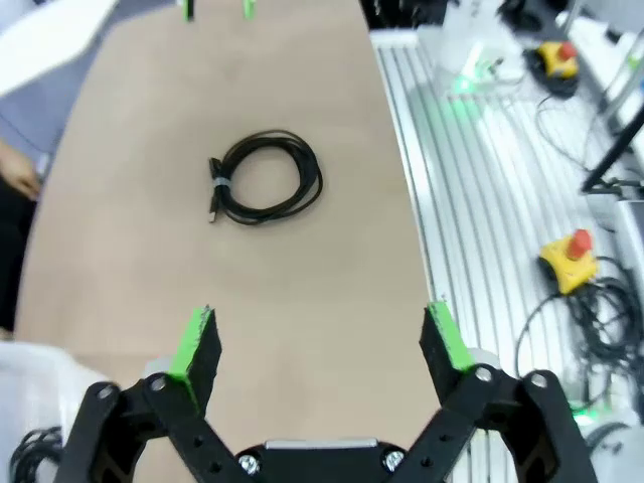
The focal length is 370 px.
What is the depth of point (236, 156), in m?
0.47
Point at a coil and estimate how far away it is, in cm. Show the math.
Pixel: (263, 190)
Endpoints: (211, 177), (321, 177)
Size in pixels = 321 - 211 = 110 px
Actual size ~ 14.3 cm
Depth = focal length * actual size / size in pixels = 370 * 14.3 / 110 = 48.1 cm
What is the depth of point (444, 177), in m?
0.61
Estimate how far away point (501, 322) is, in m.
0.51
